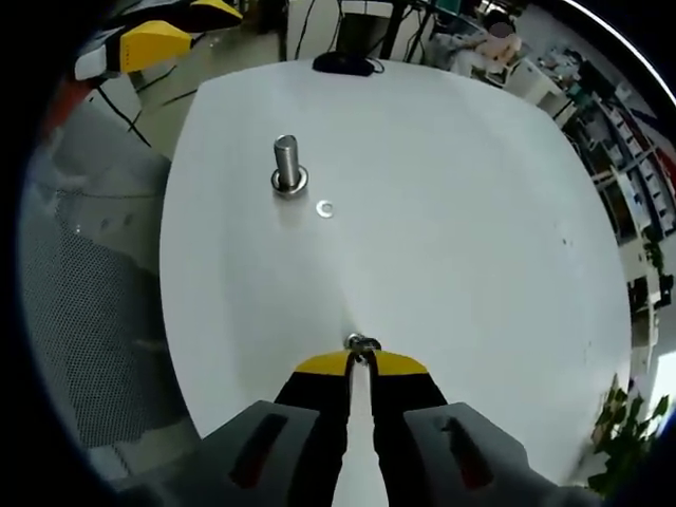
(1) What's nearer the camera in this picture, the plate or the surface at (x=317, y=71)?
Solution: not in this picture
(2) Report the depth value at the surface at (x=334, y=346). Answer in centimetres.
Solution: 17.3 cm
(3) is the camera less than 30 cm away from the surface at (x=269, y=258)
Solution: yes
